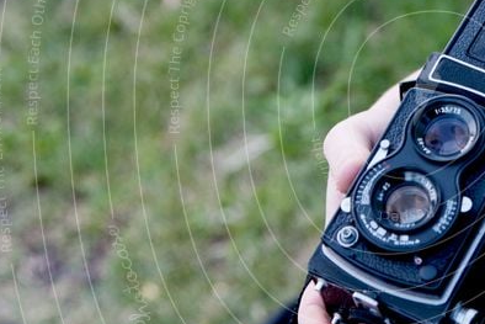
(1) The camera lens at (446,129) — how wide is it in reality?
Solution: 2.9 centimetres
